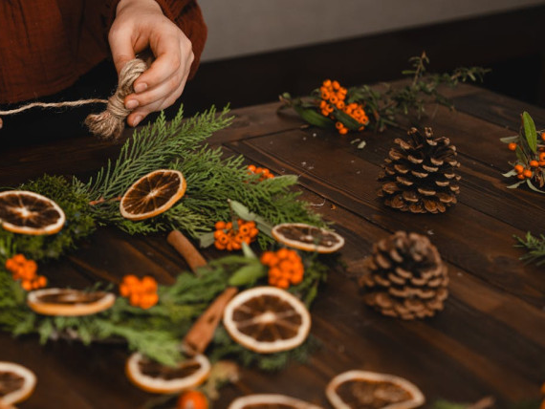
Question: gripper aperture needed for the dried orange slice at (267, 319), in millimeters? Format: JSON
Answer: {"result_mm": 58}

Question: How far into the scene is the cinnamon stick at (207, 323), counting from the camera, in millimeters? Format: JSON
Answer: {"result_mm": 676}

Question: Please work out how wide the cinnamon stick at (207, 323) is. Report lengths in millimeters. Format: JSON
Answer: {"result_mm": 14}

